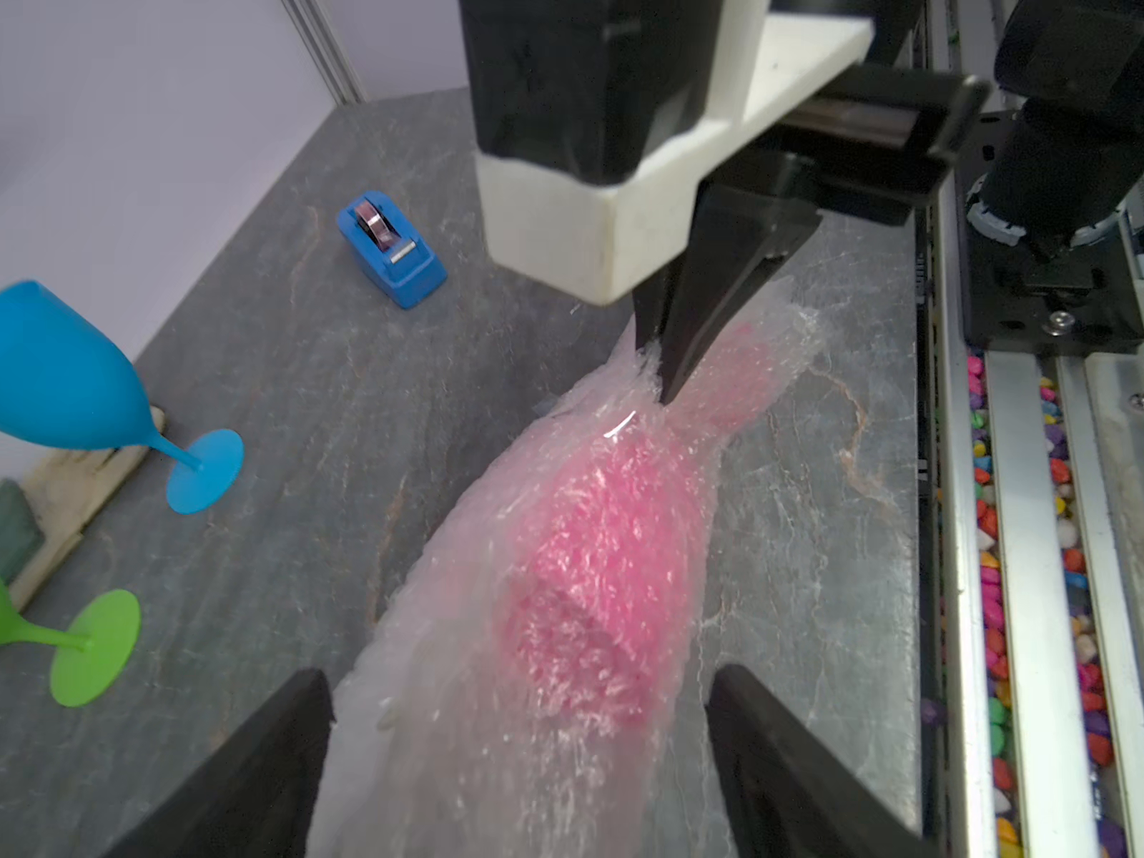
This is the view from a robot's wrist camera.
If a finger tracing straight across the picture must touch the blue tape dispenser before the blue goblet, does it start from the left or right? right
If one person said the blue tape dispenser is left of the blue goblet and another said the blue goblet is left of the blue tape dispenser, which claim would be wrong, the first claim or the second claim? the first claim
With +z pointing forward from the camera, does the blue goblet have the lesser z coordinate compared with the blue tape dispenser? yes
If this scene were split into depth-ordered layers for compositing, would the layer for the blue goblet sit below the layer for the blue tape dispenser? no
